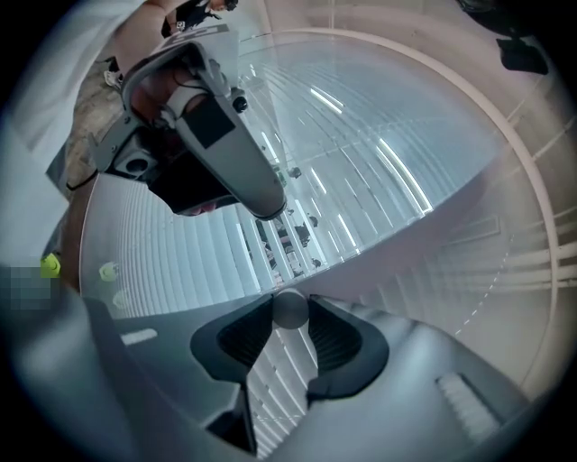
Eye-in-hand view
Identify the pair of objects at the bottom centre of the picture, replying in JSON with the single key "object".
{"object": "gripper fingers"}
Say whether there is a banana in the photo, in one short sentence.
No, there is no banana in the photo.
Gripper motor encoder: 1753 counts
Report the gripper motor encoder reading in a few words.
1753 counts
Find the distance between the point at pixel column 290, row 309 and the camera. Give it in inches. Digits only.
4
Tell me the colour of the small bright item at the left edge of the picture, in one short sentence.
It is yellow-green.
